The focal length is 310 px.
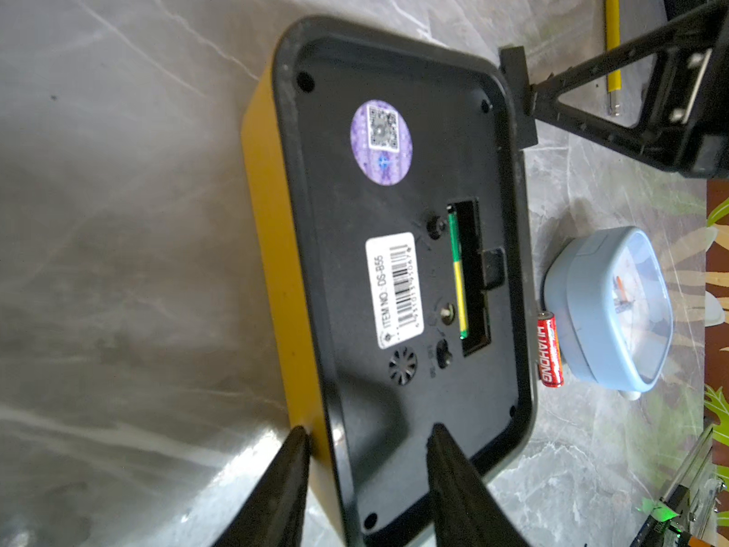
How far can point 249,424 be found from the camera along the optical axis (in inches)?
4.31

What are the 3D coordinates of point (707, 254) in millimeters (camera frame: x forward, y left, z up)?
(525, -598, 31)

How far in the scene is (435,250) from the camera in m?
0.11

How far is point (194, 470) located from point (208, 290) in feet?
0.18

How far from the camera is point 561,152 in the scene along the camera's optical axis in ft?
0.74

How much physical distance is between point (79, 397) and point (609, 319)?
241 mm

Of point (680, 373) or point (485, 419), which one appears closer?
point (485, 419)

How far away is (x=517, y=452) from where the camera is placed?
13.1cm

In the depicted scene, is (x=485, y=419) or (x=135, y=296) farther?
(x=485, y=419)

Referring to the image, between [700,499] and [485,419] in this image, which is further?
[700,499]

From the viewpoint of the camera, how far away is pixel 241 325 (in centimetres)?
10.7

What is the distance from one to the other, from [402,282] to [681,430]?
0.59m

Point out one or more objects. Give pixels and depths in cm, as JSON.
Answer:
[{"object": "green-yellow battery", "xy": [457, 270], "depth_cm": 11.4}]

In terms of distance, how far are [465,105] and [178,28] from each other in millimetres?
99

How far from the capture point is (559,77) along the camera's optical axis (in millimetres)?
169

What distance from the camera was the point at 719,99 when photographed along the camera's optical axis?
0.13 meters

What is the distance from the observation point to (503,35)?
0.600 feet

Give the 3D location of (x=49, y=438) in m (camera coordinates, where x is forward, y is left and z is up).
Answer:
(0.082, 0.083, -0.041)
